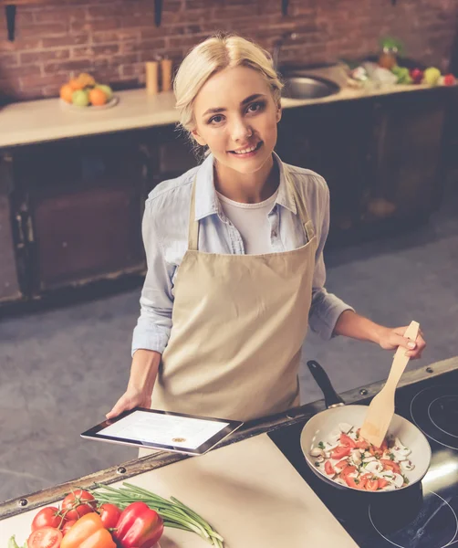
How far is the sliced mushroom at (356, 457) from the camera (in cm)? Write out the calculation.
Edges: (356, 449), (356, 464)
Real span ≈ 3.5 cm
Span in the image = 464 - 449 = 15 px
Focal length ≈ 700 px
Distance from the camera = focal length · real span / span in the image = 700 · 3.5 / 15 = 163.3 cm
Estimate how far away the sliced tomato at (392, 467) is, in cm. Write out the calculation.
Edges: (381, 463), (400, 468)
Real span ≈ 4.4 cm
Span in the image = √((400 - 381)² + (468 - 463)²) = 20 px
Distance from the camera = focal length · real span / span in the image = 700 · 4.4 / 20 = 154.0 cm
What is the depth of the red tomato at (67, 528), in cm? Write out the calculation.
Edges: (76, 520), (63, 535)
Real span ≈ 3.6 cm
Span in the image = √((76 - 63)² + (535 - 520)²) = 20 px
Distance from the camera = focal length · real span / span in the image = 700 · 3.6 / 20 = 126.0 cm
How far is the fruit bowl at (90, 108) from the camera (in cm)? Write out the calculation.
Edges: (60, 106), (119, 101)
Real span ≈ 33.8 cm
Span in the image = √((119 - 60)² + (106 - 101)²) = 59 px
Distance from the camera = focal length · real span / span in the image = 700 · 33.8 / 59 = 401.0 cm
